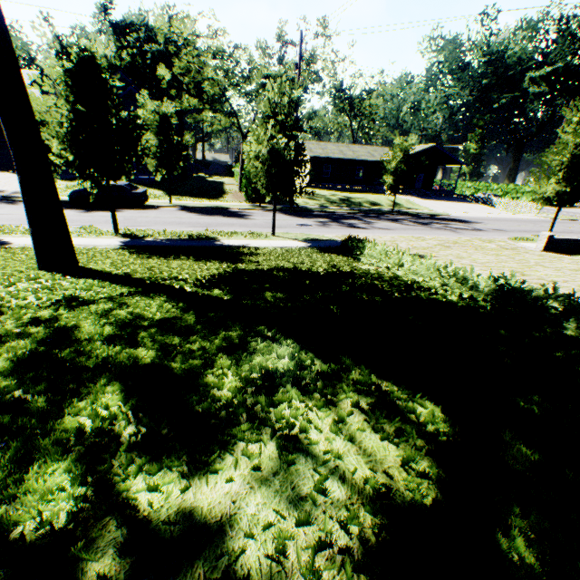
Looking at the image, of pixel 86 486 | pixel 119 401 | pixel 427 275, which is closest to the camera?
pixel 86 486

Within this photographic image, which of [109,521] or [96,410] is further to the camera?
[96,410]

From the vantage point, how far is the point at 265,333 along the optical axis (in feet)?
12.6

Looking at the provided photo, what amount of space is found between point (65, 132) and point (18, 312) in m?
8.98

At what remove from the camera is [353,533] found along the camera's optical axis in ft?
5.03

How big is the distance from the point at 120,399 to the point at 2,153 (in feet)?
154

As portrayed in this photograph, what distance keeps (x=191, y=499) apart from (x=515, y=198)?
6644 centimetres

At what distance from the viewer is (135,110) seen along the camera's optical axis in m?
29.2

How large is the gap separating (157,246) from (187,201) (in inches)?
608

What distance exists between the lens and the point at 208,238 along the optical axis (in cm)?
1299

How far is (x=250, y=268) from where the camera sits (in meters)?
7.93

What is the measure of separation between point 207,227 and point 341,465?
15496 mm

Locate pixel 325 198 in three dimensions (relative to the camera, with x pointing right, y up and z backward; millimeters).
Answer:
(3936, 10115, -31891)

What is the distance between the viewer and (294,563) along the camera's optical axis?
149 cm

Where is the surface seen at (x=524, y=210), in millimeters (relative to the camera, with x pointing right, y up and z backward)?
(27971, 9468, -34625)

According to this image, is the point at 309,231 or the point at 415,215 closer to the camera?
the point at 309,231

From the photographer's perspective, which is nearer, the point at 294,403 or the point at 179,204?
the point at 294,403

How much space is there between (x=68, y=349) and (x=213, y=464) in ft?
7.62

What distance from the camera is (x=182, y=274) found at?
738 centimetres

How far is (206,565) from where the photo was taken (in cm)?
147

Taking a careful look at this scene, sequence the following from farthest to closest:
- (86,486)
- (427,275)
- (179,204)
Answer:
(179,204), (427,275), (86,486)

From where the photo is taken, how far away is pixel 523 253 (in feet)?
45.9

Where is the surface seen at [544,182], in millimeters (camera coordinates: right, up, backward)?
(15080, 6371, -17203)
